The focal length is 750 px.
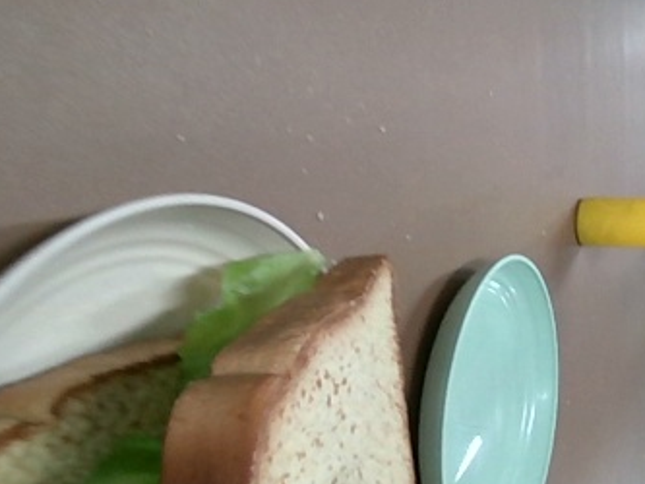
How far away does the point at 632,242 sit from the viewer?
0.670m

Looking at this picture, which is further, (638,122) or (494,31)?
(638,122)

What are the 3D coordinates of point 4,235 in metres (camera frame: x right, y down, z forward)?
(-0.086, -0.002, 0.219)

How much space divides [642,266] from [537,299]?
0.523m

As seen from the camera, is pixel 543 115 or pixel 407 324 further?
pixel 543 115

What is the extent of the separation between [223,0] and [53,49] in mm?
78

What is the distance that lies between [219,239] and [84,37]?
7.7 cm

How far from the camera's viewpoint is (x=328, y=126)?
0.346 metres

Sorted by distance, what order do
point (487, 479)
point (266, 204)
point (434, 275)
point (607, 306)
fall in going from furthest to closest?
point (607, 306)
point (487, 479)
point (434, 275)
point (266, 204)

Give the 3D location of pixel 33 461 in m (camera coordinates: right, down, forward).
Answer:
(-0.073, 0.056, 0.201)

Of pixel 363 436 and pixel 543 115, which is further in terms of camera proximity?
pixel 543 115

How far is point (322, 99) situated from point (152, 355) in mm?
153

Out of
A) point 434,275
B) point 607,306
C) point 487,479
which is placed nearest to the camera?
point 434,275

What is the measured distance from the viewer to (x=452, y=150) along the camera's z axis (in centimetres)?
45.7

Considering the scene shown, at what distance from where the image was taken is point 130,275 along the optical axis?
0.802 feet

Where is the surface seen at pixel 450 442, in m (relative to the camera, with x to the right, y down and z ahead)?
(0.077, 0.121, 0.443)

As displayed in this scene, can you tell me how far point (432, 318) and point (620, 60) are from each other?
1.796 feet

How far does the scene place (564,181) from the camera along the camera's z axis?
657 millimetres

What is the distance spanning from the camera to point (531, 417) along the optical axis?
541mm

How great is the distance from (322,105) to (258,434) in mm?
212

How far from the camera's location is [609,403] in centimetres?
82.7

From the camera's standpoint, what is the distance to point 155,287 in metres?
0.254

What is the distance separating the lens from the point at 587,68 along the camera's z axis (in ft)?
2.336
